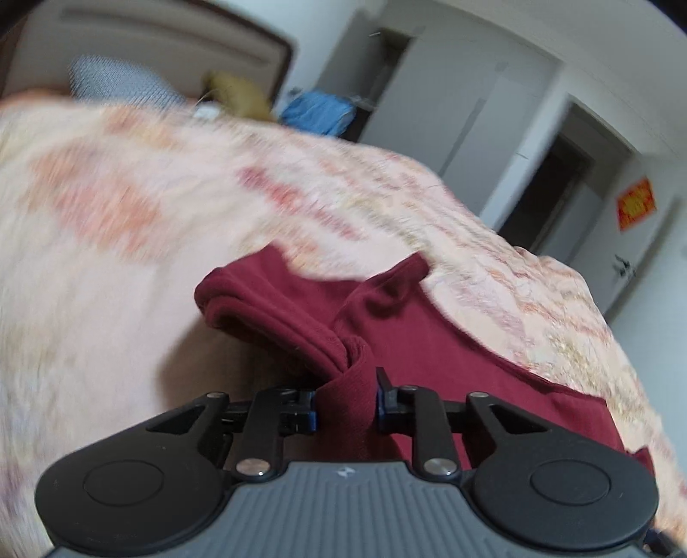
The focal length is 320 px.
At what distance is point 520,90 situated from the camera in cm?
207.3

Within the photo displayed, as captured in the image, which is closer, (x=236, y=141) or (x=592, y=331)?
(x=236, y=141)

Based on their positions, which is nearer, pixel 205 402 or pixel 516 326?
pixel 205 402

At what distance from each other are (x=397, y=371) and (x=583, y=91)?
326.1cm

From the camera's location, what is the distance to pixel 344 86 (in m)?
2.667

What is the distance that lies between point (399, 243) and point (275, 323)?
1.382 ft

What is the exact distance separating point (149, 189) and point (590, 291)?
276.4 cm

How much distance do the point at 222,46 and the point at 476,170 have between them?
7.336ft

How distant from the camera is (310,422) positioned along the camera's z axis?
0.100m

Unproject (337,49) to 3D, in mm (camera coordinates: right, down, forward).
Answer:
(-80, -2207, 2207)

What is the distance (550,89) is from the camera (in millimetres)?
1951

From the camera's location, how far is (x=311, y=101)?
7.471 feet

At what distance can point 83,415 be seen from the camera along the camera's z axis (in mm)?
109

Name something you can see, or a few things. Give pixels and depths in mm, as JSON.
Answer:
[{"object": "dark red garment", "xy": [430, 344], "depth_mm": 280}, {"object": "floral bedspread", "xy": [129, 266], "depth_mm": 191}]

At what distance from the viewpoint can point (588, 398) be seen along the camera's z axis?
0.305 metres

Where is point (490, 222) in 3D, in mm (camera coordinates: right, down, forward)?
(1304, -682, 2633)

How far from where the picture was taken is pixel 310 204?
0.482 metres

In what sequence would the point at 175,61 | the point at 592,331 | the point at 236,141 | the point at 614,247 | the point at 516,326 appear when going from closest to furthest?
the point at 516,326 < the point at 236,141 < the point at 592,331 < the point at 175,61 < the point at 614,247
